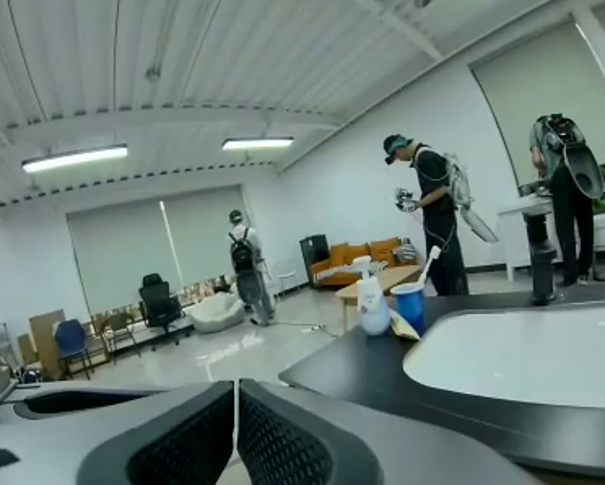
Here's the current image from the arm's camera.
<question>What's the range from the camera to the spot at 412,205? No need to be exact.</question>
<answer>I'd estimate 2.1 m.</answer>
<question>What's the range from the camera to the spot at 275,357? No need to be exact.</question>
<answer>I'd estimate 2.4 m.</answer>
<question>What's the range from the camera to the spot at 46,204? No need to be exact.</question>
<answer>I'd estimate 2.6 m.</answer>
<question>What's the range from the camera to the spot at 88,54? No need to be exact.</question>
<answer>I'd estimate 1.2 m.</answer>
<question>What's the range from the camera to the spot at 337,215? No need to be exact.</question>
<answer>I'd estimate 4.8 m.</answer>
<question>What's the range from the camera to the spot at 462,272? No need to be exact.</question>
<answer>I'd estimate 2.1 m.</answer>
